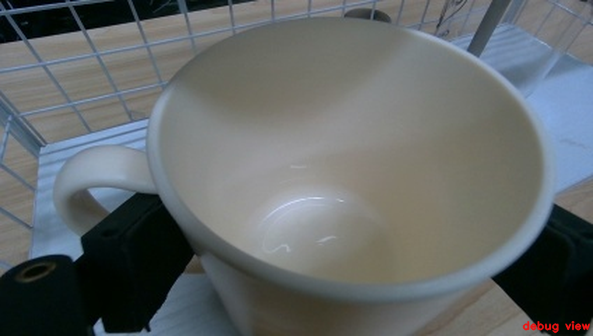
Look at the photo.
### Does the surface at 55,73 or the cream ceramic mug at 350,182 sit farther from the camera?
surface at 55,73

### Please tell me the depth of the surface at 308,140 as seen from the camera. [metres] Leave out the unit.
0.120

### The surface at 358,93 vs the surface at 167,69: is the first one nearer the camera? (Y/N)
Y

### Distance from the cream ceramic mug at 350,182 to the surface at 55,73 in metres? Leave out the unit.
0.263

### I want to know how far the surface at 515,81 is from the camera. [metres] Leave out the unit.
0.180

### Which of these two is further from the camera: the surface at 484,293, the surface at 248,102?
surface at 484,293

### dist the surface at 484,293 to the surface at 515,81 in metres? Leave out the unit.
0.124

